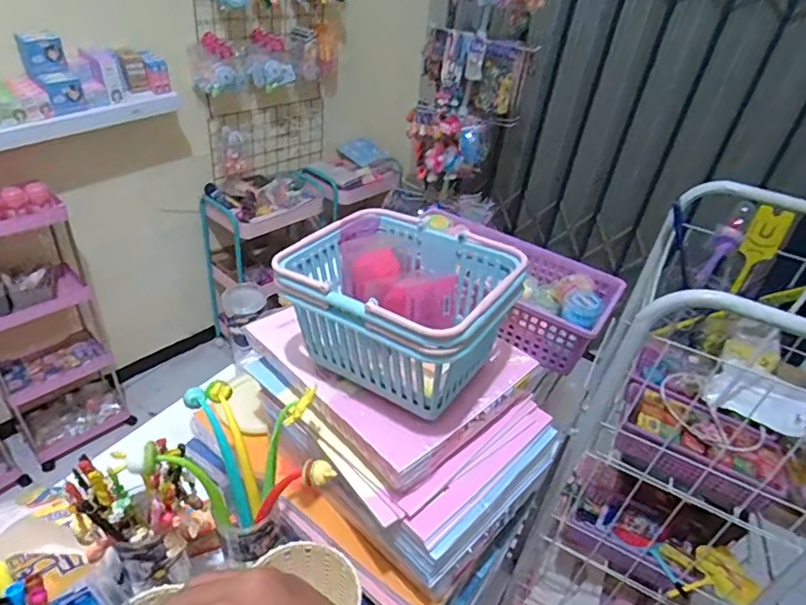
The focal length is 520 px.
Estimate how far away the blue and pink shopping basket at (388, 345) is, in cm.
40.7
